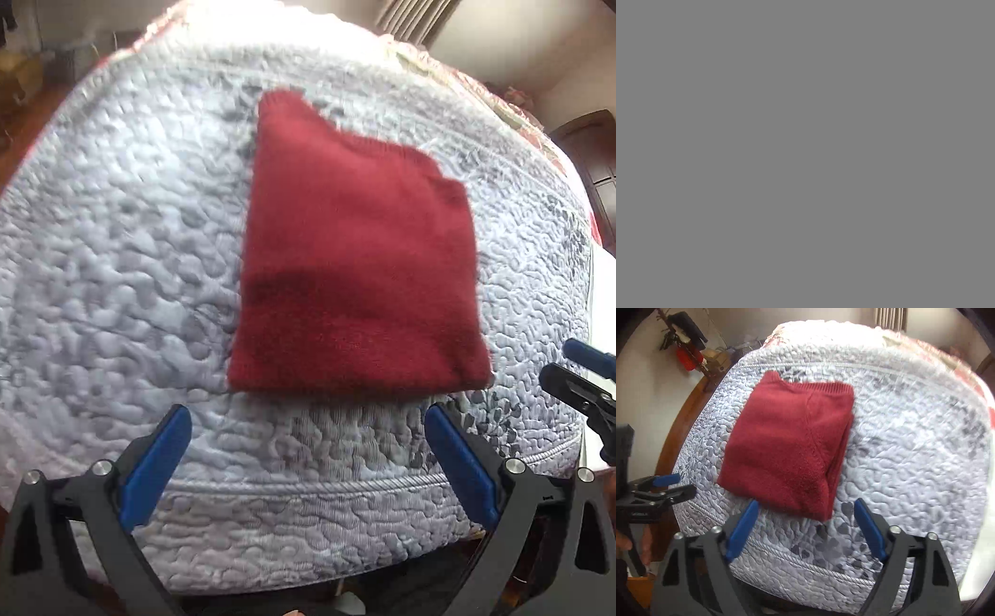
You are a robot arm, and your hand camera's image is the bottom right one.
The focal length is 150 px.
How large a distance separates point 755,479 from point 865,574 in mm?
287

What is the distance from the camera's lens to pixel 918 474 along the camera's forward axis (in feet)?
0.762

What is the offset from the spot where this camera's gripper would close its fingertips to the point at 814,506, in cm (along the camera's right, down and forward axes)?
(1.2, 3.2, 9.4)

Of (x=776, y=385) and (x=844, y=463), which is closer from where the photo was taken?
(x=844, y=463)

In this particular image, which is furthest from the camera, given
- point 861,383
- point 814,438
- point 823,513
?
point 861,383

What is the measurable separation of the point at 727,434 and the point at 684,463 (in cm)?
21.6

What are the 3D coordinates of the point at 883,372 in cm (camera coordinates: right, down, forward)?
(20.5, -24.3, 29.5)

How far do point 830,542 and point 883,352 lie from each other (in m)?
0.524

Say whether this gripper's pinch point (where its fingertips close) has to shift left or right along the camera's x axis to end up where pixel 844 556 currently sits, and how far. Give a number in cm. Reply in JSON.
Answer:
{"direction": "right", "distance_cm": 7.2}

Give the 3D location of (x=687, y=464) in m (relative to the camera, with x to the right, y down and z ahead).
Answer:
(-0.385, 0.005, 0.352)

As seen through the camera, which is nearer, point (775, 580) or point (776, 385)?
point (775, 580)

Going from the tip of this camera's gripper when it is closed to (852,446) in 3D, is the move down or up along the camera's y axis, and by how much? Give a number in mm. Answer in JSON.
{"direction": "up", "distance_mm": 71}

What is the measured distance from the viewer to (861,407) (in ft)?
0.978

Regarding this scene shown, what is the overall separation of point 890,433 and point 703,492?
473 mm

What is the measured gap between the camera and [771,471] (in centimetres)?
24.7

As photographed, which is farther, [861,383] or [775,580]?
[861,383]

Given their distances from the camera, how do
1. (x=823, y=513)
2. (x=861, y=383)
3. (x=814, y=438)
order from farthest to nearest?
(x=861, y=383), (x=814, y=438), (x=823, y=513)

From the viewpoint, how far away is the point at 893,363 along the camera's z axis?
28.4 centimetres

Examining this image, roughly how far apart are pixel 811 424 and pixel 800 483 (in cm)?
11.2

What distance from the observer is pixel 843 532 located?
24.0cm

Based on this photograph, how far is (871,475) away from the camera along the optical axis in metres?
0.257

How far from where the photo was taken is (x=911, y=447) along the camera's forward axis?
250mm

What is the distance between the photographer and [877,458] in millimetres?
263

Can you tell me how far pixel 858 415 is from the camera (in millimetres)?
294

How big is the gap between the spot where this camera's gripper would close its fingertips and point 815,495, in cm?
9.7

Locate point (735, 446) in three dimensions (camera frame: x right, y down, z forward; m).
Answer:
(-0.144, -0.036, 0.270)

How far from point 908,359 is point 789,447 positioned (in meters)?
0.441
